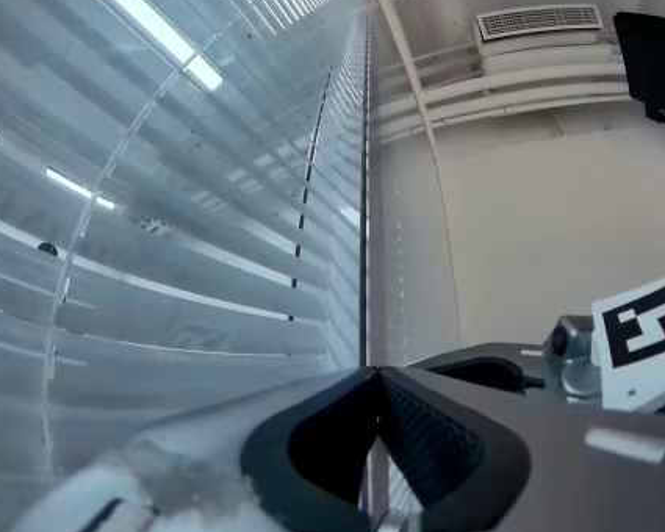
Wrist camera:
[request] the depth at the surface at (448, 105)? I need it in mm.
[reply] ~1387 millimeters.
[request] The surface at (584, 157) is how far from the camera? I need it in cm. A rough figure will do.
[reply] ~111 centimeters.
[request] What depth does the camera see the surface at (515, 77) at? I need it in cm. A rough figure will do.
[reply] ~102 centimeters.
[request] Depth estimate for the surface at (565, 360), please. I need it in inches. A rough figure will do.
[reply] ~3 inches.
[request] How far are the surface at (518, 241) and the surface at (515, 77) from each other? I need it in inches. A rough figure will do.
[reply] ~47 inches.
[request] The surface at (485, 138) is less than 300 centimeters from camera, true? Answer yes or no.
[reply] Yes.
